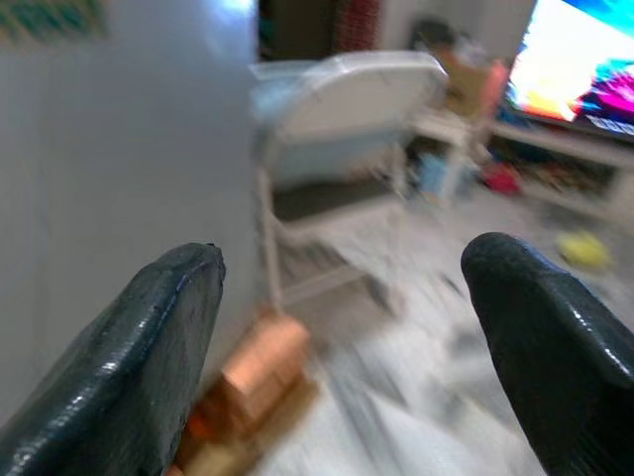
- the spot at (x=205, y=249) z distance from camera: 92mm
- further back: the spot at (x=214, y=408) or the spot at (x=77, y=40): the spot at (x=214, y=408)
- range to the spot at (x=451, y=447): 898mm
